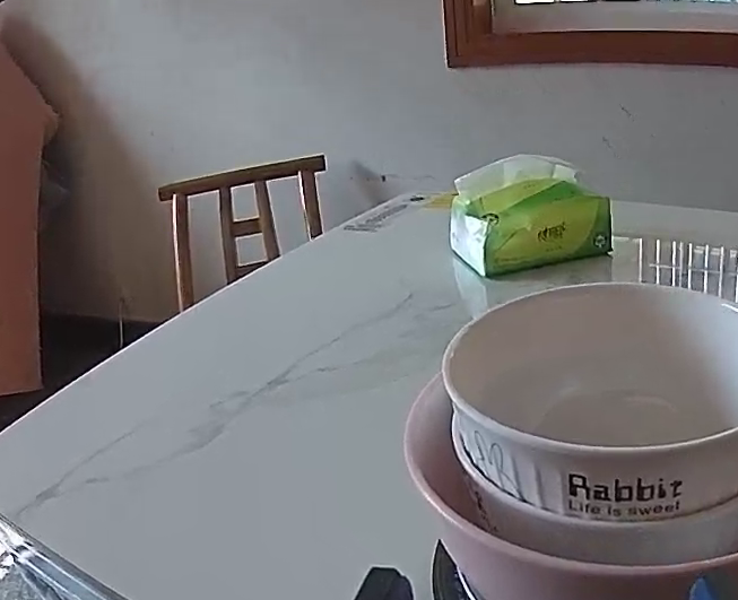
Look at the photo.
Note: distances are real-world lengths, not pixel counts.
point 665,133 to point 130,170 dist: 1529 mm
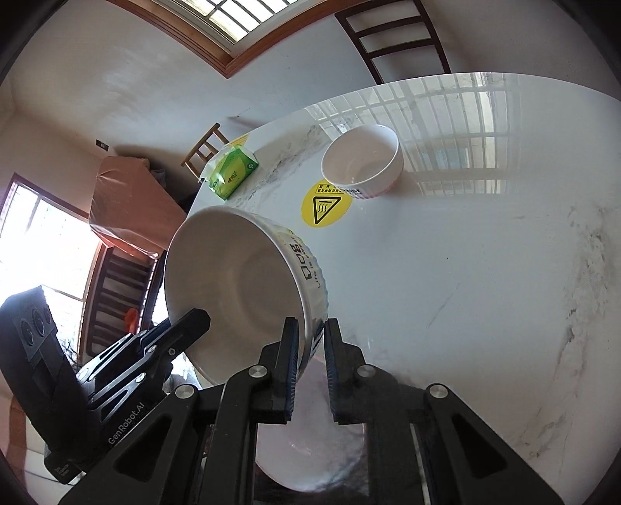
point 121,267 to point 286,413 dist: 3032 mm
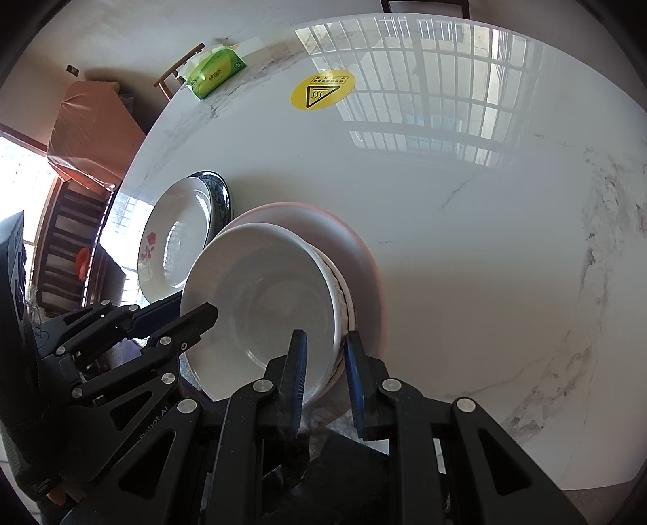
point 430,394 to point 534,256 dist: 145 mm
